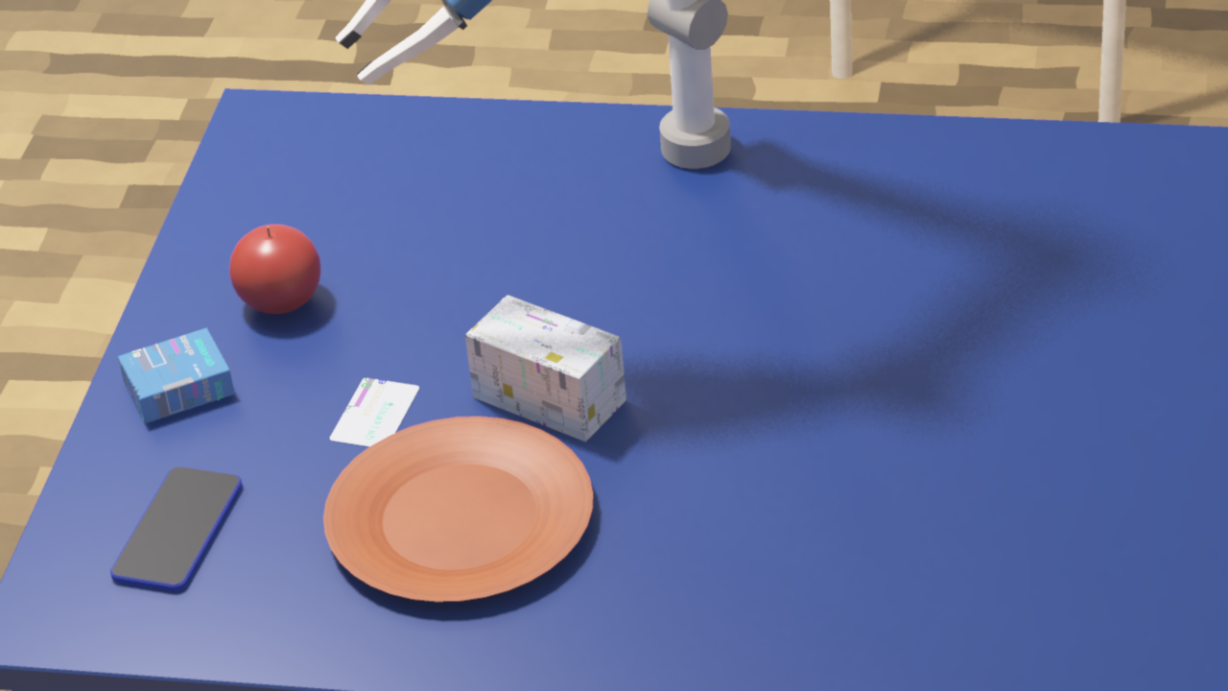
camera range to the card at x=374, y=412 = 8.6 feet
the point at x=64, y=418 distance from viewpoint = 11.8 feet
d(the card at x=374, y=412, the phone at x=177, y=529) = 0.7 feet
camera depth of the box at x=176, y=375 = 8.6 feet
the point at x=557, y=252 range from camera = 9.1 feet
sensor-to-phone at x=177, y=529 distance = 8.2 feet
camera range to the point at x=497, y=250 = 9.2 feet
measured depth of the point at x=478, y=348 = 8.5 feet
